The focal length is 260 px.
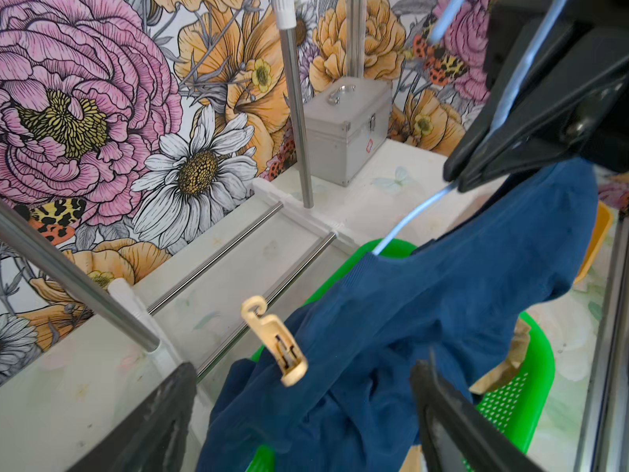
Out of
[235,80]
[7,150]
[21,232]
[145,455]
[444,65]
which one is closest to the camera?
[145,455]

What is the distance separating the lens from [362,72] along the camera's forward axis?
0.82m

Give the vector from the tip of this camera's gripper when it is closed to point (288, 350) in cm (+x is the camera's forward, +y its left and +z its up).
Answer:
(6.2, 1.3, -1.5)

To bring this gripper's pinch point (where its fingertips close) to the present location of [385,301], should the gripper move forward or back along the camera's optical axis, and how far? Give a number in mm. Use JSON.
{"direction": "forward", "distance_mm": 79}

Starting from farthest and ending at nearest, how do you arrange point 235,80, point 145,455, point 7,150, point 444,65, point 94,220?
point 444,65 → point 235,80 → point 94,220 → point 7,150 → point 145,455

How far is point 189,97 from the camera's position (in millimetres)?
500

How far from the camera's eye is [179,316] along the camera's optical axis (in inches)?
19.71

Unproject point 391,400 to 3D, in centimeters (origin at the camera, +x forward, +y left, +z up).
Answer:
(27.0, -7.6, -15.2)

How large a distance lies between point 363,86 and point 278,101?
231mm

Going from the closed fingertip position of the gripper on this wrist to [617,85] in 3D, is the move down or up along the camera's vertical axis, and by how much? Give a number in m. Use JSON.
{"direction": "up", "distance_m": 0.113}

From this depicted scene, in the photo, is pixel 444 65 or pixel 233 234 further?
pixel 444 65

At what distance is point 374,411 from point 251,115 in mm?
599

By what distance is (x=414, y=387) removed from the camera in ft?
0.32

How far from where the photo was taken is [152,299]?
0.53m

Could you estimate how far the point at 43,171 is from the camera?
384 millimetres

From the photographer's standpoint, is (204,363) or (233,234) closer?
(204,363)

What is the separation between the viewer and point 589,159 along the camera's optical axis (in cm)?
15.6

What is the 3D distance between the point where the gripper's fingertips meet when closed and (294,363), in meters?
0.07

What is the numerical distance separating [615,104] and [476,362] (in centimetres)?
25.5

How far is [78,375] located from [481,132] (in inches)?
24.99

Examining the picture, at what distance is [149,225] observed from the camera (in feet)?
1.78

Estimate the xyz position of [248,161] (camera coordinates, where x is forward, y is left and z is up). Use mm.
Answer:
(673, 171, 181)

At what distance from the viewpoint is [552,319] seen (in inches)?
17.42

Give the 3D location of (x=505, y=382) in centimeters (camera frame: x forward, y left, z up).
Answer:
(33.8, -23.5, -16.8)

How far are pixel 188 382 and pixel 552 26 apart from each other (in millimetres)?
211

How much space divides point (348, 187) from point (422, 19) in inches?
16.65

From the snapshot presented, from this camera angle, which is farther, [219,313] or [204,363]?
[219,313]
